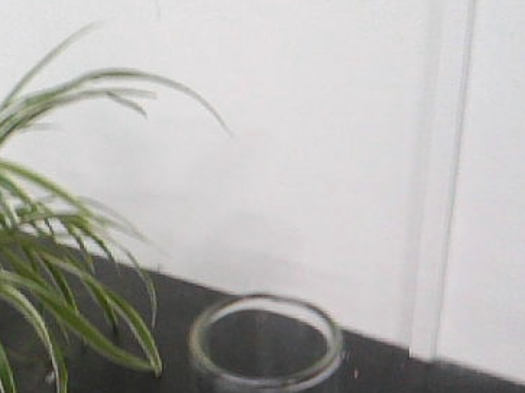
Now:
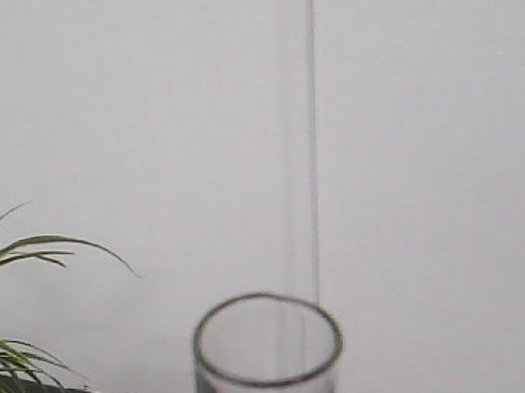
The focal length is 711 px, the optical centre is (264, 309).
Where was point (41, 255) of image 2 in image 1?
[116, 93]
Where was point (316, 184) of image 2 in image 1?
[481, 19]
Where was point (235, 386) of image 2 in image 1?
moved
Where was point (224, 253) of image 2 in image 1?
[343, 112]
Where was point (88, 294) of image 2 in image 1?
[171, 155]
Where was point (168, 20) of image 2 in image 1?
out of view
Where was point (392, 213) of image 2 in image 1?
out of view
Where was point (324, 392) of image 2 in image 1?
moved
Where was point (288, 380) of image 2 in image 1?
moved
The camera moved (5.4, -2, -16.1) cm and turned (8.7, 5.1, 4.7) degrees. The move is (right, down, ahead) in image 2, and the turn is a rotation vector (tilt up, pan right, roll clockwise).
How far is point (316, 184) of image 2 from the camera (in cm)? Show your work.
Match in image 1: (481, 19)
Lens distortion: small
With the camera's turn undone = (481, 19) rotated by (-8.7, -5.1, -4.7) degrees = (386, 130)
Shift in x = 386 - 316 = 70 px
Pixels from centre = 386 - 264 = 122 px
Depth = (focal length * move right - pixels from centre * move ahead) / shift = (711 * 5.4 - 122 * (-16.1)) / 70 = (3839.4 - (-1964.2)) / 70 = 5803.6 / 70 = 82.9 cm
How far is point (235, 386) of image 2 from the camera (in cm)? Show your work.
Match in image 1: it moved, so can't triangulate
Depth by eye ~ 9.5 cm
